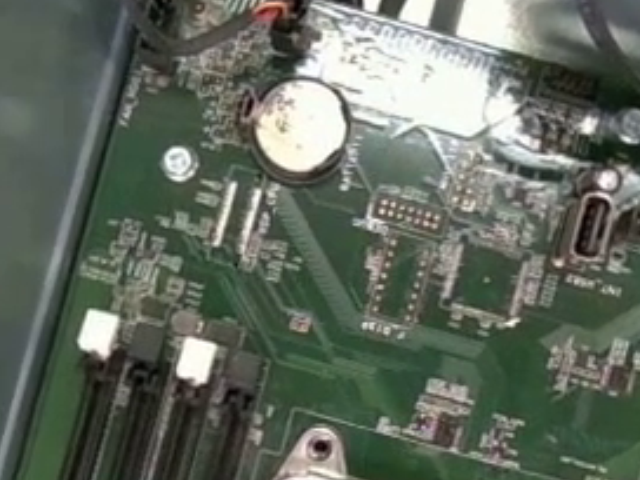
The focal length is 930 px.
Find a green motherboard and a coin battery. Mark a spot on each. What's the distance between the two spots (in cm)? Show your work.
Green motherboard: at (540, 264), depth ≈ 20.7 cm
Coin battery: at (297, 128), depth ≈ 20.0 cm
Offset across the image ≈ 6.1 cm
Depth offset = 20.7 - 20.0 = 0.7 cm
Total distance = sqrt(offset across the image^2 + depth offset^2) = sqrt(6.1^2 + 0.7^2) = 6.1 cm
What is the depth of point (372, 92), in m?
0.206
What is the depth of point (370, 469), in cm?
20.7
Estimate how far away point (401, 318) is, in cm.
20.7
